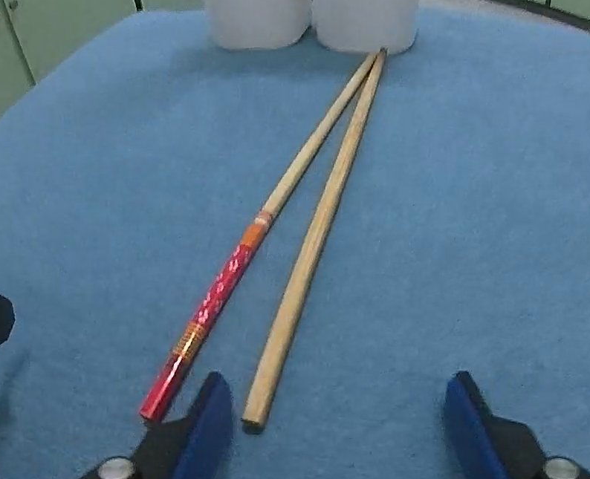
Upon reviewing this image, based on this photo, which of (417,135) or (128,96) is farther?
(128,96)

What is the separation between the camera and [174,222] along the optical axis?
0.189 metres

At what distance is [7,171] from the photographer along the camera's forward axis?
0.811ft

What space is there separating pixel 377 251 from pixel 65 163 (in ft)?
0.608

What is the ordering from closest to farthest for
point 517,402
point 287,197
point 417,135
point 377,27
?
point 517,402 < point 287,197 < point 417,135 < point 377,27

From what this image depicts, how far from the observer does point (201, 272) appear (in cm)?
16.8

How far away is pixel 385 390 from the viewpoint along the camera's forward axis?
4.99 inches

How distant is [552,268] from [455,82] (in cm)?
14.2

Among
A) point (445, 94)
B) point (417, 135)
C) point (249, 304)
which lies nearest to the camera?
point (249, 304)

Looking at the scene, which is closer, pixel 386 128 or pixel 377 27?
pixel 386 128

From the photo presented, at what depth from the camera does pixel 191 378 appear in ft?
0.452

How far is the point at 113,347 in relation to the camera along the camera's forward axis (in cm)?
14.9

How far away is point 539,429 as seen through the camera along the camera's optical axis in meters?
0.110

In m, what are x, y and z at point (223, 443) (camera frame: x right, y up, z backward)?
(-0.019, -0.052, -0.109)

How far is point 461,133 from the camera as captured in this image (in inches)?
8.24

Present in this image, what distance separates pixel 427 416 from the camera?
0.119 m

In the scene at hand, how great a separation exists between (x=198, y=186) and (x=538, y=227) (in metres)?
0.146

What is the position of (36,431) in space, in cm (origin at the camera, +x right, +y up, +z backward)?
(-9.1, -6.4, -12.9)

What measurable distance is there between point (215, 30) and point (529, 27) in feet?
0.813

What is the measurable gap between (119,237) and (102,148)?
8.1 cm

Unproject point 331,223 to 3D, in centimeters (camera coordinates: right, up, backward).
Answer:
(1.4, 0.6, -17.4)

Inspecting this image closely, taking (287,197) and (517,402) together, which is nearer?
(517,402)
